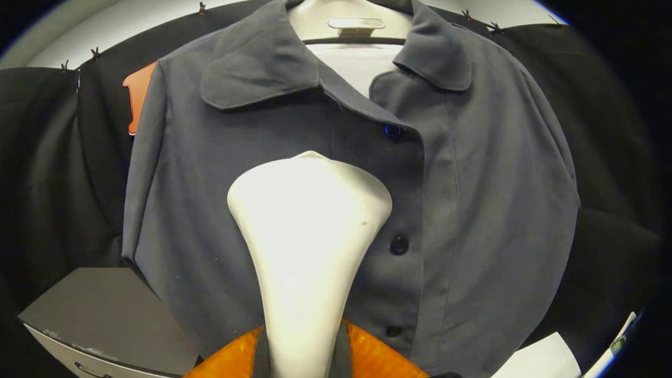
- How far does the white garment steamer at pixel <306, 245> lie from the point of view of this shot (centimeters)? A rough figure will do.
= 12
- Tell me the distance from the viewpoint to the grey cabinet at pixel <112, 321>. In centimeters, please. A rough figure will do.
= 23
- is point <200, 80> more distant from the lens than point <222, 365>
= Yes.
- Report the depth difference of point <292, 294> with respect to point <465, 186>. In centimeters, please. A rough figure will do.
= -8
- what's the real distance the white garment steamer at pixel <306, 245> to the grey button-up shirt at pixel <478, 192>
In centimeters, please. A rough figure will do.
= 16
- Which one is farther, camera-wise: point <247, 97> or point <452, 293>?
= point <452, 293>
